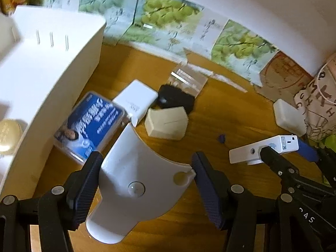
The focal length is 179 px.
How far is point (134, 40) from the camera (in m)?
0.365
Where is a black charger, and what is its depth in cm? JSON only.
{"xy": [174, 97], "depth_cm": 27.2}
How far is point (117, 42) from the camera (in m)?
0.355
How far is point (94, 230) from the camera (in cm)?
9.6
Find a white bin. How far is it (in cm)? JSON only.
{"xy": [70, 83], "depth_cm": 20.0}
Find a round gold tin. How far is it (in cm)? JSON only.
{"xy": [5, 136], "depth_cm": 18.0}
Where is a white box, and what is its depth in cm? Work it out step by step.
Pixel: (136, 100)
Opposite edges: (124, 88), (147, 110)
Size in pixels = √((147 − 124)² + (110 − 88)²) = 32 px
Real size ≈ 4.6 cm
Distance = focal length × real size / size in pixels = 179 × 4.6 / 32 = 25.7 cm
